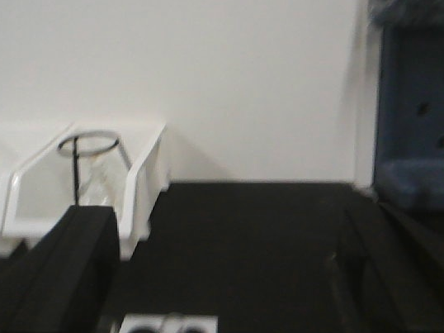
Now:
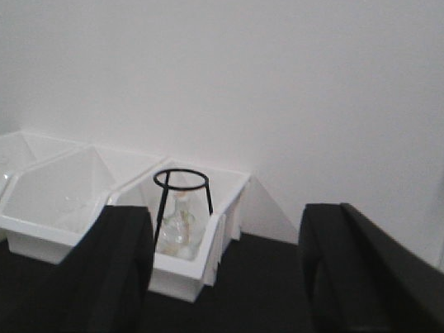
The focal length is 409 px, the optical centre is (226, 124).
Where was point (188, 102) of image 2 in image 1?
[84, 59]
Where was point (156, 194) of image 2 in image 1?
[66, 164]
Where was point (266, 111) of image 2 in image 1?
[170, 56]
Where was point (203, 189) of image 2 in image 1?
[115, 149]
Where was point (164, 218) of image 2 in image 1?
[82, 185]
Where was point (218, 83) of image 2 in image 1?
[112, 33]
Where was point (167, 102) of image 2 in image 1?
[60, 63]
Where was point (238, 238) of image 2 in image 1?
[166, 188]
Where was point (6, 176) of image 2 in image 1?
out of view
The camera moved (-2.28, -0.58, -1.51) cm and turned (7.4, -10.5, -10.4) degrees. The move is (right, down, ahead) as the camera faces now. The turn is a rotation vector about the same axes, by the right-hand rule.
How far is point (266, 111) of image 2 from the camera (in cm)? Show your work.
Same point in image 1: (170, 56)
Lens distortion: small
Corrected for the turn = (170, 56) rotated by (-7.4, 10.5, 10.4) degrees = (253, 107)
Disparity in x = 253 − 266 = -13 px
Pixels from centre = 253 − 226 = 27 px
Depth = (focal length × move right − pixels from centre × move ahead) ÷ disparity = (409 × (-2.28) − 27 × (-1.51)) ÷ (-13) = (-932.52 − (-40.77)) ÷ (-13) = -891.75 ÷ (-13) = 68.6 cm
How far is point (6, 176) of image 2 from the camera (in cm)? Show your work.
Same point in image 1: out of view, so can't triangulate
Depth ≈ 60.5 cm
